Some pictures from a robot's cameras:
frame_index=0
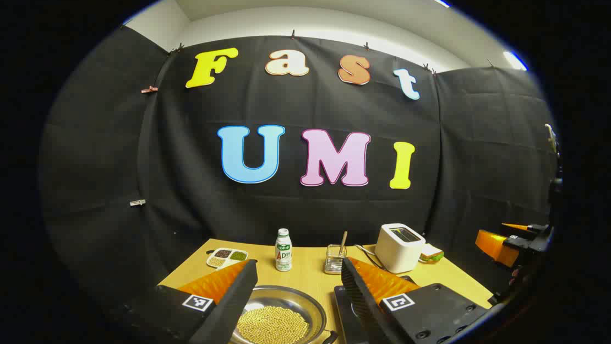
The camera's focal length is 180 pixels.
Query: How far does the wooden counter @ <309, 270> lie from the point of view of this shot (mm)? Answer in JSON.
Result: {"answer_mm": 610}
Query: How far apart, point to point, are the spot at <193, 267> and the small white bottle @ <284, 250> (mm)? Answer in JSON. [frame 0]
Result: {"answer_mm": 399}
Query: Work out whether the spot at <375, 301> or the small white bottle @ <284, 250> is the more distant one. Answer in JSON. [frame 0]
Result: {"answer": "small white bottle @ <284, 250>"}
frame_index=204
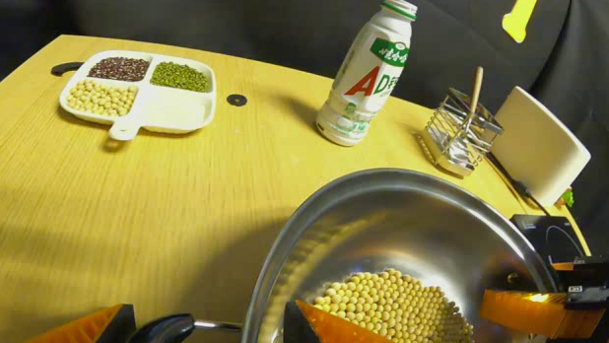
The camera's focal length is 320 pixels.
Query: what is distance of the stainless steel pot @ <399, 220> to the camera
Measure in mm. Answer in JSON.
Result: {"answer_mm": 247}
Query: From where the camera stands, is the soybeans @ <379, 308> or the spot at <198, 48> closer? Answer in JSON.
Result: {"answer": "soybeans @ <379, 308>"}
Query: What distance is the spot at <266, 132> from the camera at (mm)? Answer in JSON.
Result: {"answer_mm": 343}
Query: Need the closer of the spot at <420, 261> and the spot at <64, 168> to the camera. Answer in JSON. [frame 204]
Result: {"answer": "spot at <64, 168>"}
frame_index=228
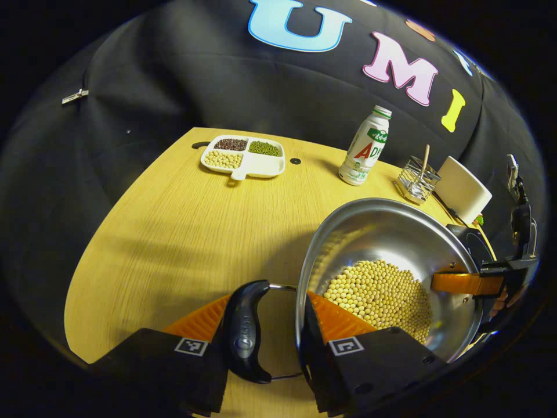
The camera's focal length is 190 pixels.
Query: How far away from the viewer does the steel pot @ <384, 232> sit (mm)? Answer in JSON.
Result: {"answer_mm": 224}
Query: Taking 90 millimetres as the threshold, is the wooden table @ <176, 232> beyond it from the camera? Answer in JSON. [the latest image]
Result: {"answer": true}
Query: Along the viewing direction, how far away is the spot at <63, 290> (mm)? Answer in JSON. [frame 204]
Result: {"answer_mm": 127}
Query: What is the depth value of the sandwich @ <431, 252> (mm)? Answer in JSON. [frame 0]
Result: {"answer_mm": 574}
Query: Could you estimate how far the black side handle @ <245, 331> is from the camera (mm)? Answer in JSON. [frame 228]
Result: {"answer_mm": 81}
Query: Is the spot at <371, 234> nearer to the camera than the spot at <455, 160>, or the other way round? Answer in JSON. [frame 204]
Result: {"answer": "spot at <371, 234>"}
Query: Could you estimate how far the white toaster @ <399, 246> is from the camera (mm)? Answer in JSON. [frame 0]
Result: {"answer_mm": 532}
